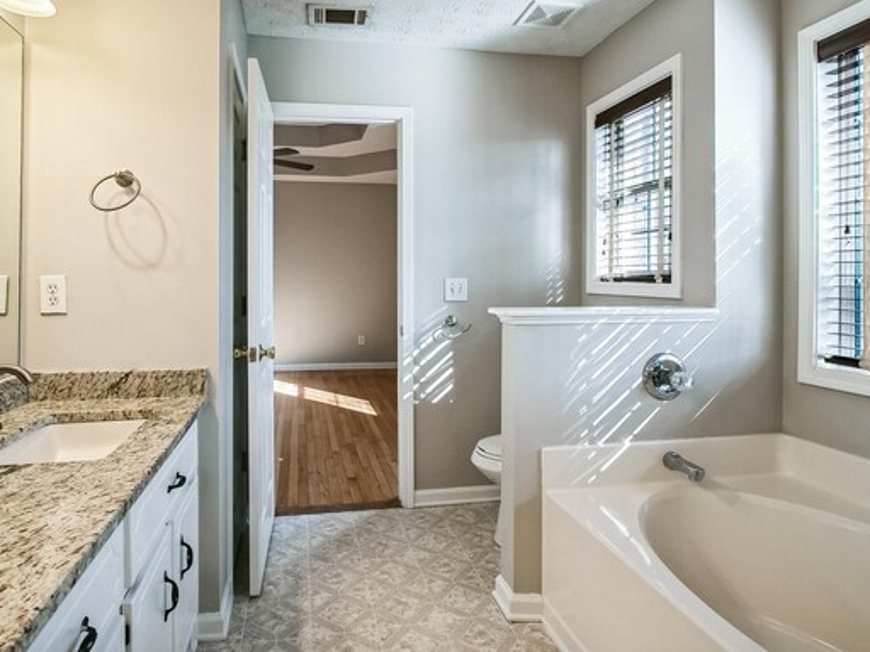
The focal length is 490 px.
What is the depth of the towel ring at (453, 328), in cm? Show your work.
Opposite edges: (437, 329), (471, 328)
True size ≈ 18.9 cm
Apparent size = √((471 − 437)² + (329 − 328)²) = 34 px
Distance = focal length × true size ÷ apparent size = 490 × 18.9 ÷ 34 = 272.4 cm
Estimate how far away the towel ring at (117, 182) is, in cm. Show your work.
Opposite edges: (90, 205), (140, 179)
True size ≈ 18.1 cm
Apparent size = √((140 − 90)² + (205 − 179)²) = 56 px
Distance = focal length × true size ÷ apparent size = 490 × 18.1 ÷ 56 = 158.4 cm
